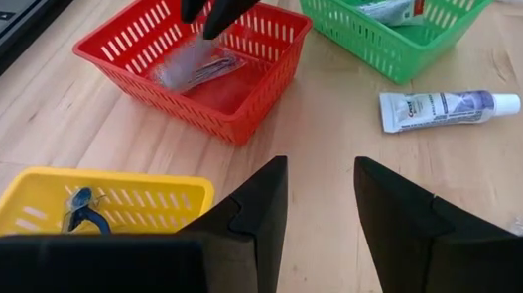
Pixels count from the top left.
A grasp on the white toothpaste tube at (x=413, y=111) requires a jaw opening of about 24 mm.
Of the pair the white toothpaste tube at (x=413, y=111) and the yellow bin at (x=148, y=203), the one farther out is the white toothpaste tube.
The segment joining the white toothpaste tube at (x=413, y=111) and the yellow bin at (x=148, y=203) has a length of 198 mm.
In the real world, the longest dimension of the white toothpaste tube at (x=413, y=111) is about 103 mm.
